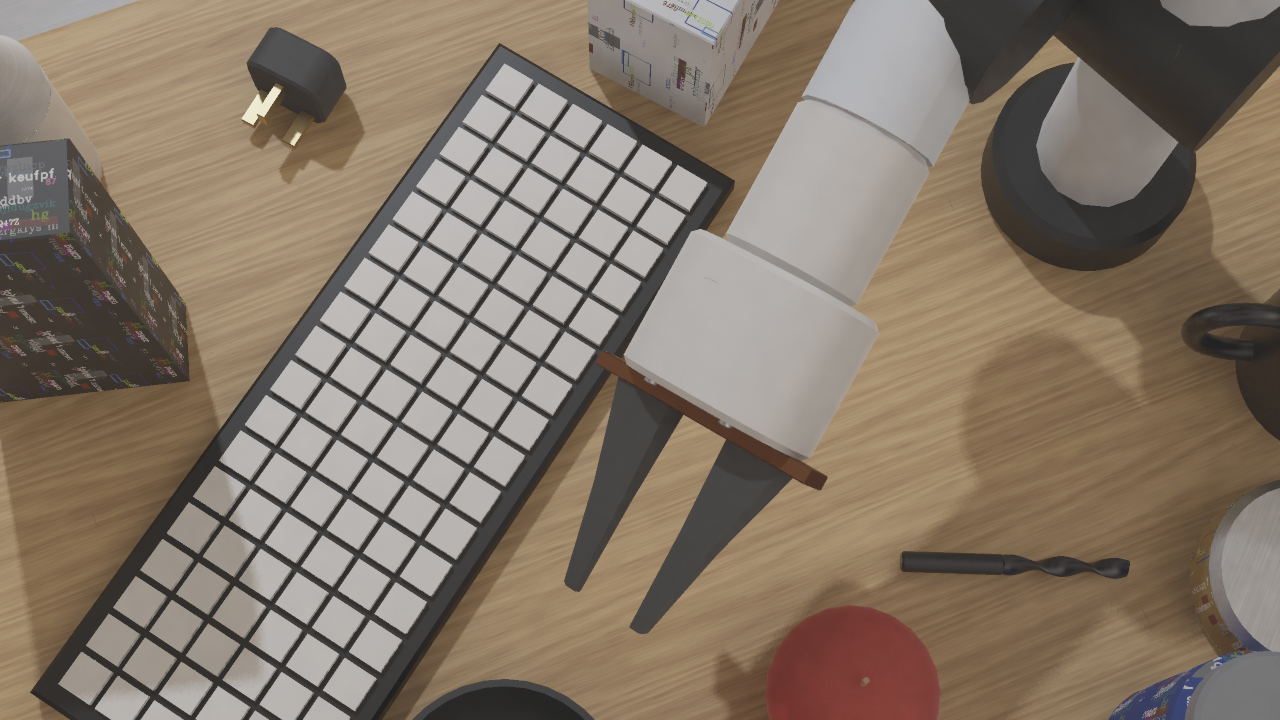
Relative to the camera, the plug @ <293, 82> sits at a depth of 82.1 cm.
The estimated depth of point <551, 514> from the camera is 80.4 cm.
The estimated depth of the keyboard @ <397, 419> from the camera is 80.1 cm.
